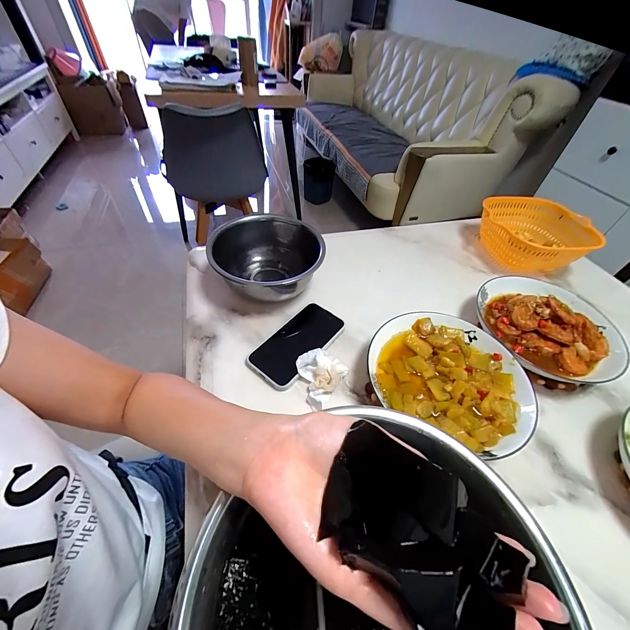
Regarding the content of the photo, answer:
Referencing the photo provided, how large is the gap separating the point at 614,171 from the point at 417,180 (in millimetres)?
755

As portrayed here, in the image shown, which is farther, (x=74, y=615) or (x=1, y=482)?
(x=74, y=615)

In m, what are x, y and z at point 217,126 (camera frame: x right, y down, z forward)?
(-0.360, -0.695, 1.047)

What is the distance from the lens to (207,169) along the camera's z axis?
115.4 cm

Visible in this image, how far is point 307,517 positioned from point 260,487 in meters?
0.03

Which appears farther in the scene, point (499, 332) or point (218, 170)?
point (218, 170)

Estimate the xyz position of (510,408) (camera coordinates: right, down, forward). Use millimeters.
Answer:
(232, 111, 337)

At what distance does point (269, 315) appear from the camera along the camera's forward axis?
0.45 m

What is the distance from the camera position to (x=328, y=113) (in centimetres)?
243.5

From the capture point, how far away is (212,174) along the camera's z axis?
1172 millimetres

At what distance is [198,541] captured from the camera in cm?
19.0

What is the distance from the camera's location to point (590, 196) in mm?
1144

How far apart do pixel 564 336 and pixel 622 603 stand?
0.29 meters

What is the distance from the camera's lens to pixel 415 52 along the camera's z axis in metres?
1.87

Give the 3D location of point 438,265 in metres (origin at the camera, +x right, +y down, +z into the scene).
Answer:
(0.242, -0.097, 0.559)

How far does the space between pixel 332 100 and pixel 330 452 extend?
284.3 cm

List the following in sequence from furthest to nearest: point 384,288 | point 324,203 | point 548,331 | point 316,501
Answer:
1. point 324,203
2. point 384,288
3. point 548,331
4. point 316,501

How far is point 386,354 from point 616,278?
0.58 meters

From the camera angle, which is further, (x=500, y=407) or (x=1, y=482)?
(x=500, y=407)

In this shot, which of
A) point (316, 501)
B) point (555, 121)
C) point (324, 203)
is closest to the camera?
point (316, 501)

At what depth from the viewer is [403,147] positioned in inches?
74.75

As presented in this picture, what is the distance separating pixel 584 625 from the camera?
0.588 ft

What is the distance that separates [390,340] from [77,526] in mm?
364
